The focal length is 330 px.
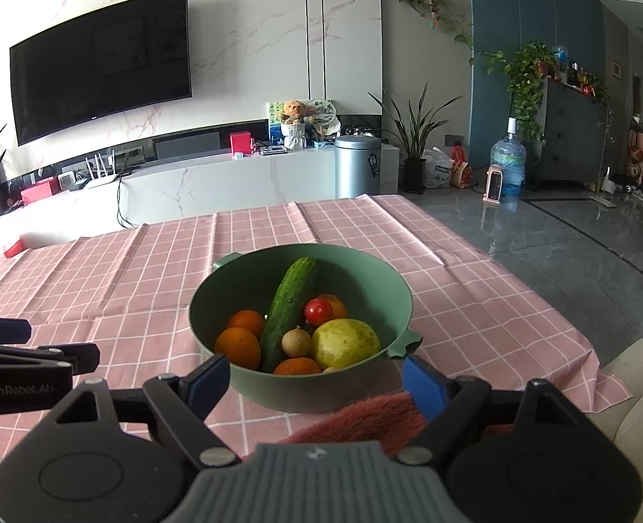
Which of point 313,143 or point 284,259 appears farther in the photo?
point 313,143

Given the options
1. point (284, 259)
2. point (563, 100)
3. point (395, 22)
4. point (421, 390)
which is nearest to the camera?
point (421, 390)

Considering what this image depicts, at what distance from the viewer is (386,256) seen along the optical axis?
521 mm

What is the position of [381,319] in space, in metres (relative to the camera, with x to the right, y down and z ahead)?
(0.061, 0.059, 0.335)

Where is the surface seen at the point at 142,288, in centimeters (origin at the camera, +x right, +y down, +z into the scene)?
(-26.9, 3.8, 45.3)

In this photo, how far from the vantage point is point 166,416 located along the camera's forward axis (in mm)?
66

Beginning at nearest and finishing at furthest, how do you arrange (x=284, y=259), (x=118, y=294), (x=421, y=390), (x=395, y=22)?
1. (x=421, y=390)
2. (x=284, y=259)
3. (x=118, y=294)
4. (x=395, y=22)

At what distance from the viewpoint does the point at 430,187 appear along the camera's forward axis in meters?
2.229

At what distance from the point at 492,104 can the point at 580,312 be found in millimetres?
1935

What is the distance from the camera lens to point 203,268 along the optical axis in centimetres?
50.2

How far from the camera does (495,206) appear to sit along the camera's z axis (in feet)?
6.480

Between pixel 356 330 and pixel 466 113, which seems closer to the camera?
pixel 356 330

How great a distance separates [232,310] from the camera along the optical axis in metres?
0.341

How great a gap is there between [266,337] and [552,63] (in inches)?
119.08

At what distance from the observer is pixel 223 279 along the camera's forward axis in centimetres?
33.5

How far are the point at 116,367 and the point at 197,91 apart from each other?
186.4cm

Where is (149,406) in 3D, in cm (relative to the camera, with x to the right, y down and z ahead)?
(-4.5, 3.7, 7.4)

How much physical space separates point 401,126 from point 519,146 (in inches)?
36.93

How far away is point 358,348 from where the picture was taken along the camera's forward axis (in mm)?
266

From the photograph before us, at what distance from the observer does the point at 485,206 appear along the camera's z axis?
1.963 metres

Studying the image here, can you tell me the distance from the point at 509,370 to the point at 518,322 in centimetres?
9.1

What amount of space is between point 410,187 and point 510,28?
1724 mm

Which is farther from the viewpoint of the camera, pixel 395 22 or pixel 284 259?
pixel 395 22
